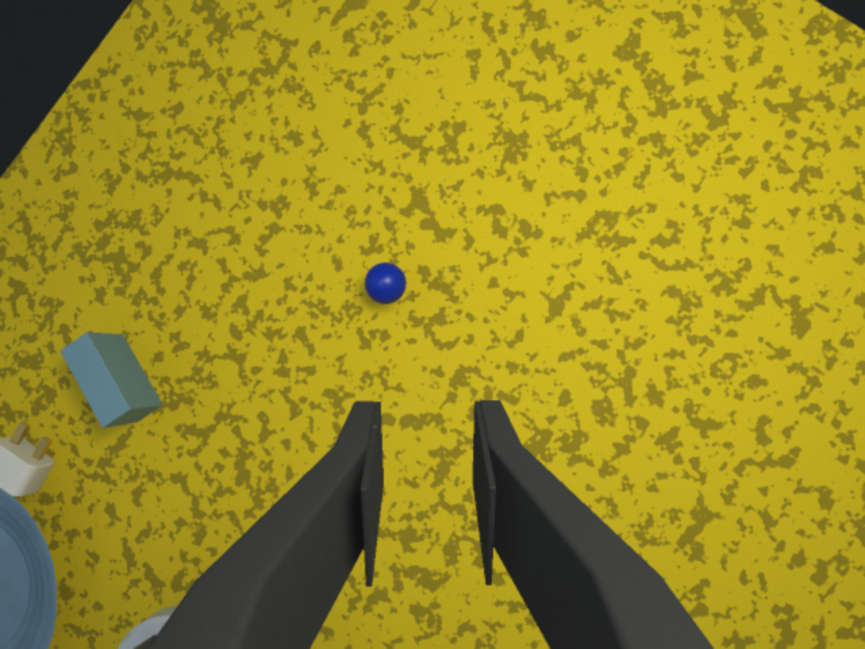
TCP to the charger @ (23, 463), side/vertical/depth components?
=> Left: 29.5cm, then down: 16.1cm, then forward: 23.7cm
how should u move the fingers to reach the spot at (573, 467) (side, height, depth)
=> Right: 10.1cm, then down: 15.0cm, then forward: 21.0cm
Are the jaws nearer the block @ (111, 379) or the ball @ (385, 283)?
=> The ball
How far left or right should I steer the arm to line up with the spot at (443, 360)?
=> Right: 1.2cm
